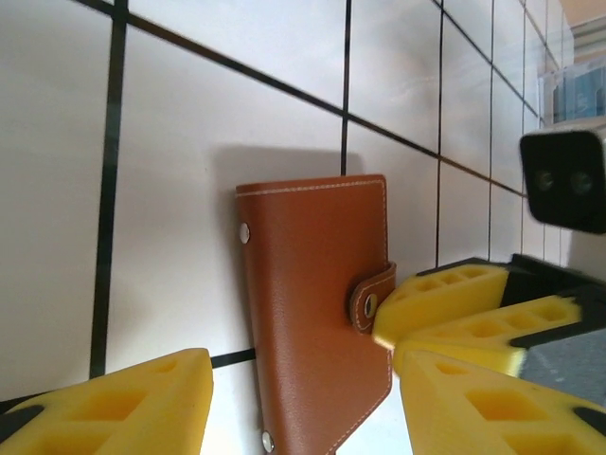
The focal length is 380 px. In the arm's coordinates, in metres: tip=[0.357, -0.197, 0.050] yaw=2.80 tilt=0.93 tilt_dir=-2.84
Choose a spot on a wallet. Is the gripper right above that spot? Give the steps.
Wallet: pixel (320, 274)
Going straight down, the gripper lands at: (214, 338)
Offset right in the image ≈ 0.033 m
Offset up in the image ≈ 0.020 m
Image right, in the arm's axes = (cos(yaw), sin(yaw)) = (cos(2.80), sin(2.80)) = (-0.942, 0.335)
Image up, in the arm's axes = (-sin(yaw), cos(yaw)) = (-0.335, -0.942)
Move = offset right × image right + offset up × image up = 0.033 × (-0.942, 0.335) + 0.020 × (-0.335, -0.942) = (-0.038, -0.008) m
Target = tip + move = (0.357, -0.197) + (-0.038, -0.008) = (0.319, -0.205) m
Length of the move = √((-0.038)² + (-0.008)²) = 0.039 m
Lined up (within 0.02 m)? 0.039 ≥ 0.02, so no
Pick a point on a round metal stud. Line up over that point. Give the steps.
Round metal stud: pixel (244, 232)
Going straight down, the gripper lands at: (214, 338)
Offset right in the image ≈ 0.005 m
Offset up in the image ≈ 0.035 m
Image right, in the arm's axes = (cos(yaw), sin(yaw)) = (cos(2.80), sin(2.80)) = (-0.942, 0.335)
Image up, in the arm's axes = (-sin(yaw), cos(yaw)) = (-0.335, -0.942)
Move = offset right × image right + offset up × image up = 0.005 × (-0.942, 0.335) + 0.035 × (-0.335, -0.942) = (-0.016, -0.031) m
Target = tip + move = (0.357, -0.197) + (-0.016, -0.031) = (0.341, -0.228) m
Length of the move = √((-0.016)² + (-0.031)²) = 0.035 m
Already lined up (within 0.02 m)? 0.035 ≥ 0.02, so no
